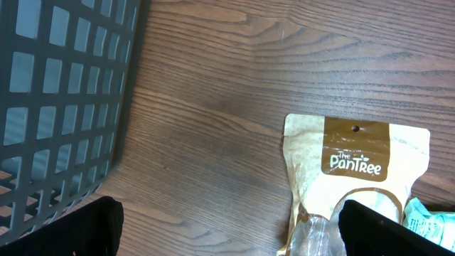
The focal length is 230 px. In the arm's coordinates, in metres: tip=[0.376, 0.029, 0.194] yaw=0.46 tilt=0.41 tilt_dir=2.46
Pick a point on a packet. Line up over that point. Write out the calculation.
Packet: at (357, 160)
Going straight down, the gripper lands at: (256, 142)
Error right in the picture ≈ 0.111 m
Error up in the picture ≈ -0.011 m
Picture right, in the arm's axes = (cos(yaw), sin(yaw)) = (cos(0.46), sin(0.46)) = (0.896, 0.444)
Picture up, in the arm's axes = (-sin(yaw), cos(yaw)) = (-0.444, 0.896)
Move = error right × picture right + error up × picture up = 0.111 × (0.896, 0.444) + (-0.011) × (-0.444, 0.896) = (0.104, 0.039) m
New position = tip + move = (0.376, 0.029) + (0.104, 0.039) = (0.480, 0.068) m
Distance to move = √(0.104² + 0.039²) = 0.111 m
Lined up already (within 0.02 m)? 0.111 ≥ 0.02, so no
